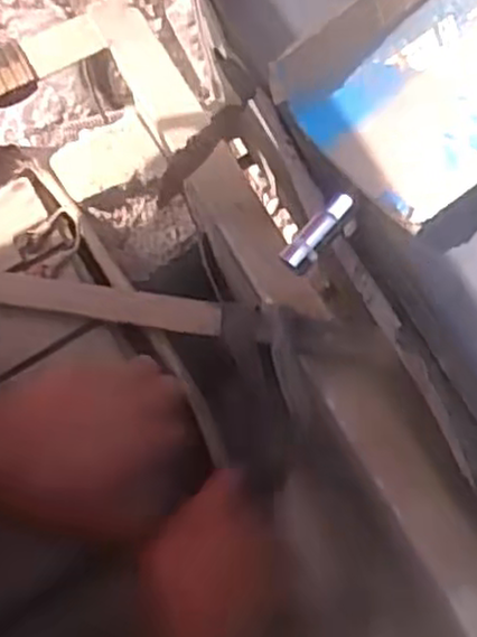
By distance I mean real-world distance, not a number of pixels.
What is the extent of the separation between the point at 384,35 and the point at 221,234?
1.010 feet

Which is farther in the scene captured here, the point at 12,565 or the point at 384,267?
the point at 12,565

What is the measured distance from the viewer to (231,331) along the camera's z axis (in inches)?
24.22

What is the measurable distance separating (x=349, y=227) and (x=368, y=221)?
20 mm

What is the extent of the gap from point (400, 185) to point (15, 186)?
421 mm

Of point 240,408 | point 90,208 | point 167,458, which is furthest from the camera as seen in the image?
point 90,208

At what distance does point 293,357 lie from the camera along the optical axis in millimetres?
610

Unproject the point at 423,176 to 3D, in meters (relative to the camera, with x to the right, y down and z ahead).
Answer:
(0.097, -0.075, 0.425)

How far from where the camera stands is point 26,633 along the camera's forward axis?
670 millimetres

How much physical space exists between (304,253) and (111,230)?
0.327 metres

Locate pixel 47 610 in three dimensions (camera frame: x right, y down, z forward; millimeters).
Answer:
(-142, 219, 671)

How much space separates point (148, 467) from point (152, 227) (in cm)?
24.2

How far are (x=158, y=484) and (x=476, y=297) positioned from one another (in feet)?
0.850

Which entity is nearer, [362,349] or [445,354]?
[445,354]

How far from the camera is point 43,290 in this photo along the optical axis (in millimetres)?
666

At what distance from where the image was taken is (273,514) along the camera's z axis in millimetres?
656

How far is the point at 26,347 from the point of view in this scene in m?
0.707

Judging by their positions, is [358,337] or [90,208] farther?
[90,208]

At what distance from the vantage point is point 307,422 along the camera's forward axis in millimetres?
625

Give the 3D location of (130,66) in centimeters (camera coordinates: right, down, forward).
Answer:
(-17.6, -41.0, 133.9)

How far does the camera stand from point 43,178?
2.389ft

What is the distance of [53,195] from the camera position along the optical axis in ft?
2.388

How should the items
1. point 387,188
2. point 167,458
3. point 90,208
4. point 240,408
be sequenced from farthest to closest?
point 90,208, point 240,408, point 167,458, point 387,188
